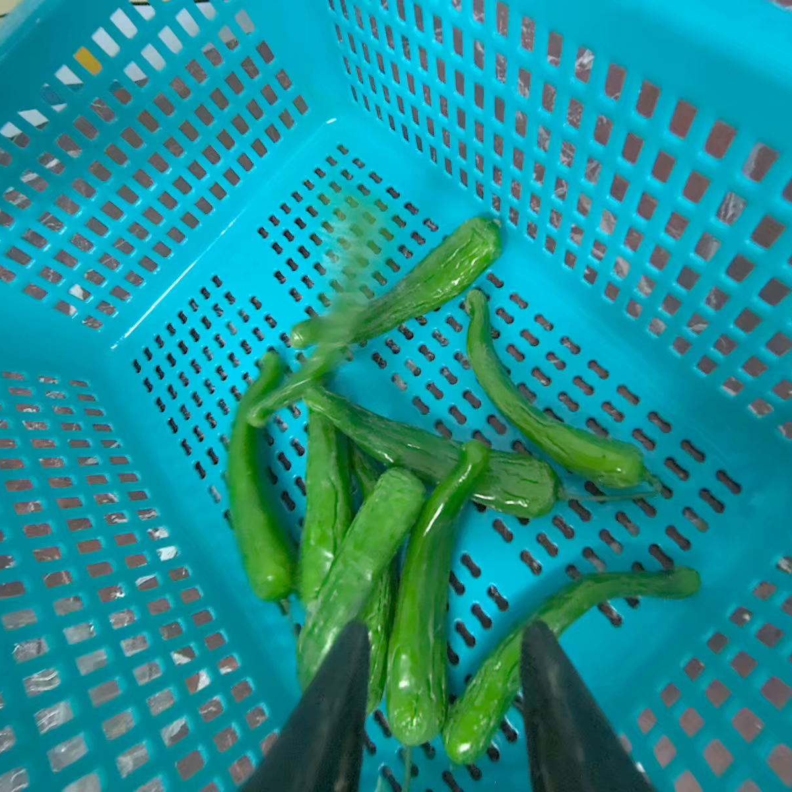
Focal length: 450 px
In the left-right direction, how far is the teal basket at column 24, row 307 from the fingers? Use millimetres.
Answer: Left: 214 mm
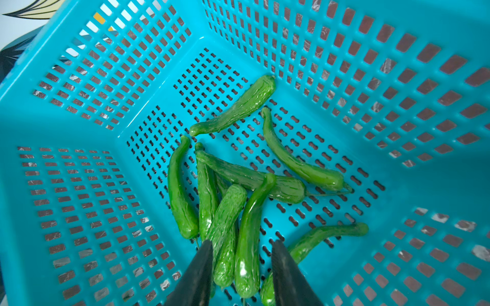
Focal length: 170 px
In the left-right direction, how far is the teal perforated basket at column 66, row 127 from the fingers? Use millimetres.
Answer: Left: 205 mm
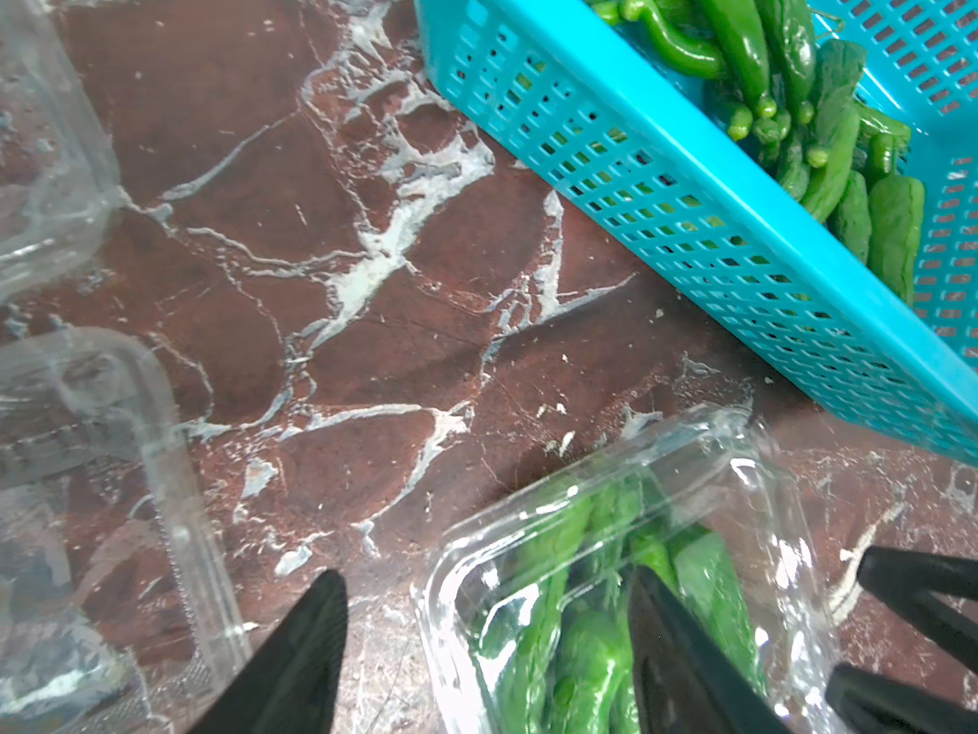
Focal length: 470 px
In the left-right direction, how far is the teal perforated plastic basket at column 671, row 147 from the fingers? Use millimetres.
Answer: Right: 50 mm
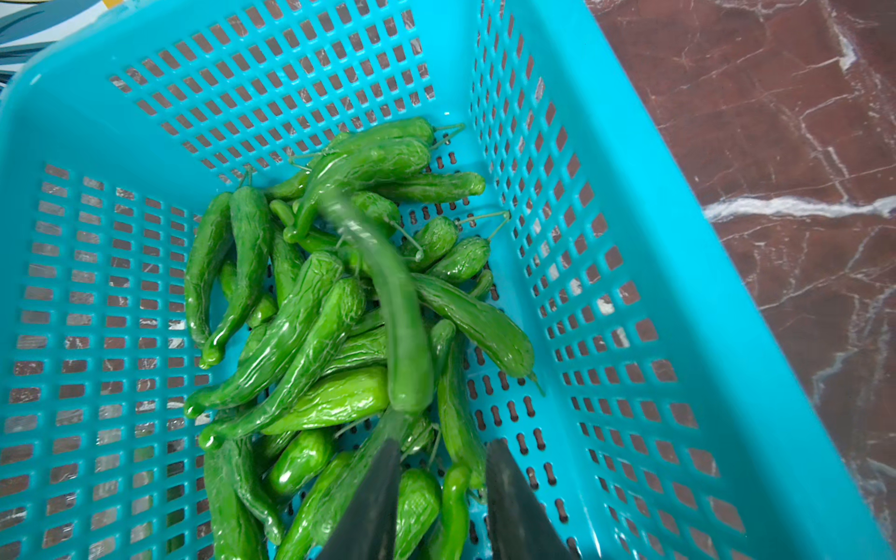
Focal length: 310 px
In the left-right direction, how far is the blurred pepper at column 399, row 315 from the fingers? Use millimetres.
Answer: Left: 21 mm
